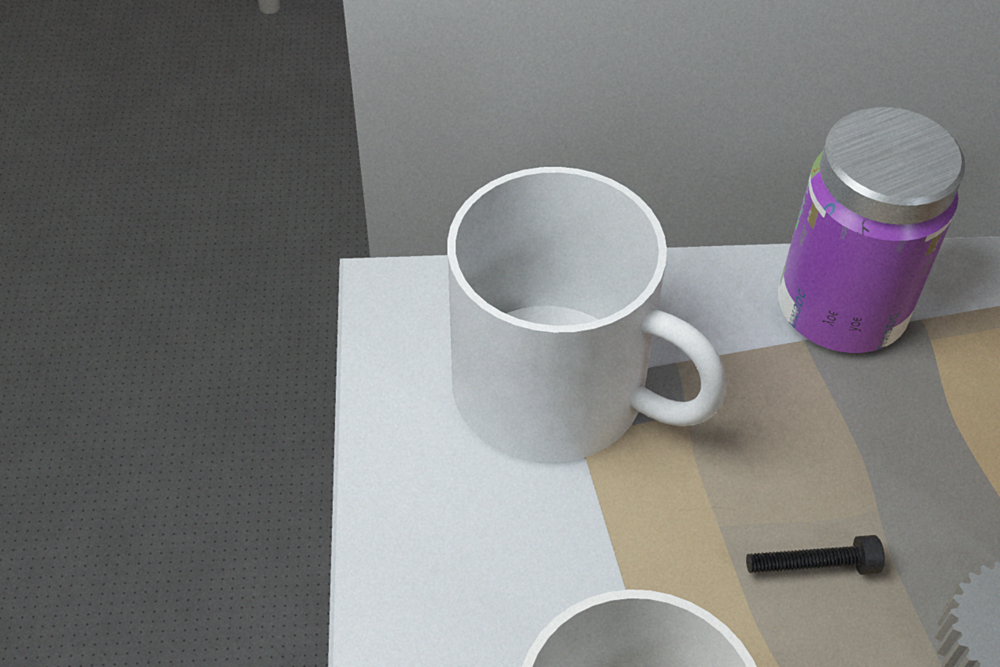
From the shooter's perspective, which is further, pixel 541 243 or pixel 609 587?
pixel 541 243

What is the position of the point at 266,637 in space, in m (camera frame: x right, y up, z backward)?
(-0.217, -0.283, -1.213)

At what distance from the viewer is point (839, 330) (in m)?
0.57

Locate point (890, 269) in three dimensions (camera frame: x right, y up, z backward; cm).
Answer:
(16.0, 2.6, -53.5)

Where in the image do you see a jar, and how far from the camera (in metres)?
[870,228], 0.521 metres

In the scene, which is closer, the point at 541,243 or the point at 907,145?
the point at 907,145

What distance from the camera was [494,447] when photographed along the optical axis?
0.56m

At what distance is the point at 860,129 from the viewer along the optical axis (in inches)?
20.89

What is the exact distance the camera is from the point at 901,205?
0.51 meters

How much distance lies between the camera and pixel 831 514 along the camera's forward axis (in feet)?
1.76

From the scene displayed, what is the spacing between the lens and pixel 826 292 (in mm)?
557

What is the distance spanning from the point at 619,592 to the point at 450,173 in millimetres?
598

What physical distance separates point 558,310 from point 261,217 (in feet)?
3.26

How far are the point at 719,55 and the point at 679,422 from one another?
0.44 meters

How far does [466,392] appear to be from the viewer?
54.4 cm

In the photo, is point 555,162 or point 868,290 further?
point 555,162

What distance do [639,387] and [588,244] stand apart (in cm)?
6.6

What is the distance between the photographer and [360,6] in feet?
2.80
